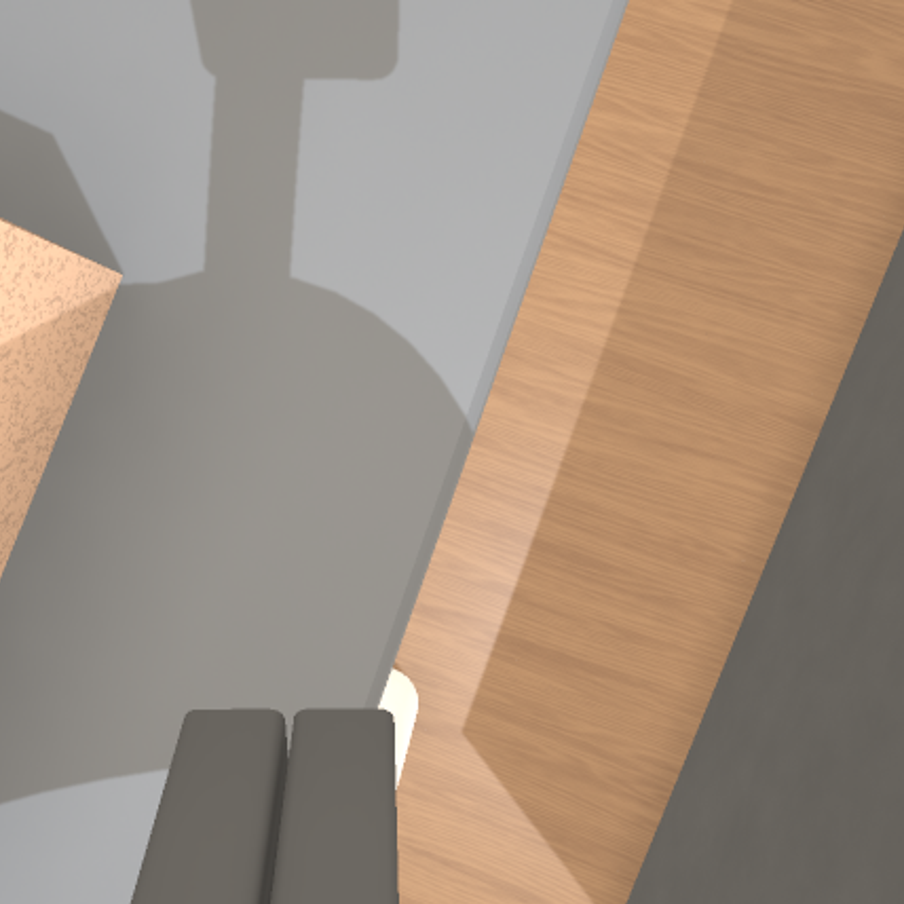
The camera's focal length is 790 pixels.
1. Along the direction of approach, how far does point column 296, row 586 lie ahead of the tips in centimeters? Digits only.
5.3
2. Sideways adjustment for point column 83, row 1 in centimeters? Digits only. Positive means right.
-4.2
3. Point column 83, row 1 is how far from the camera in centimeters? Digits only.
14.0
